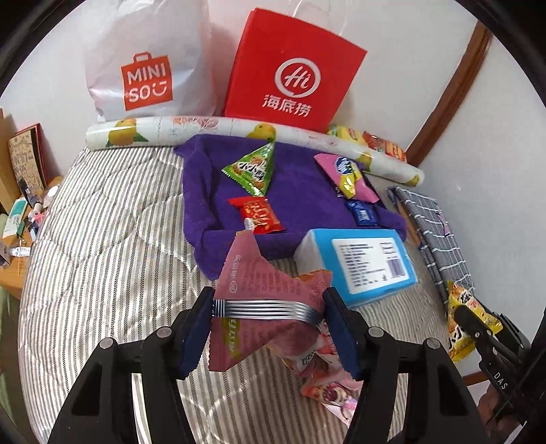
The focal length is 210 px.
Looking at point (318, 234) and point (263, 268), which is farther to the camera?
point (318, 234)

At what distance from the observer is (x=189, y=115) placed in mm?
307

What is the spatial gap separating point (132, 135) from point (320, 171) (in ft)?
1.164

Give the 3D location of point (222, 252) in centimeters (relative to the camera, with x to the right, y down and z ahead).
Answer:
(-4.7, 1.6, 20.9)

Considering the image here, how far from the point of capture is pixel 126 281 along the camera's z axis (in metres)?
0.181

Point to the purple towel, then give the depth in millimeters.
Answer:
(300, 191), 343 millimeters

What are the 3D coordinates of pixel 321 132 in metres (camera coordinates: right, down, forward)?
(0.116, -0.234, 0.416)

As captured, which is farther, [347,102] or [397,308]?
[347,102]

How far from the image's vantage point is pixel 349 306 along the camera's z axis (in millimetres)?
204

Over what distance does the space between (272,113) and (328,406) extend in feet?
1.553

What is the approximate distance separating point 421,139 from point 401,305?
0.668m

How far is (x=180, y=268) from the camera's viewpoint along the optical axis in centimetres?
21.4

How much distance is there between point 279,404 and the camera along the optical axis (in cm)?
15.9

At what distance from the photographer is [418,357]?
0.057 metres

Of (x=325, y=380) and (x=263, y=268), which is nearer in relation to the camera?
(x=263, y=268)

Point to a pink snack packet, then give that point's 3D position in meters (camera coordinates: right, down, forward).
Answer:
[270,290], at (0.000, 0.026, 0.102)

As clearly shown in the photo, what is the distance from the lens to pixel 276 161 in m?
0.364

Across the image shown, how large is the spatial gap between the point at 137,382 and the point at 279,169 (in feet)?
1.213

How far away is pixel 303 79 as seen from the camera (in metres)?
0.302
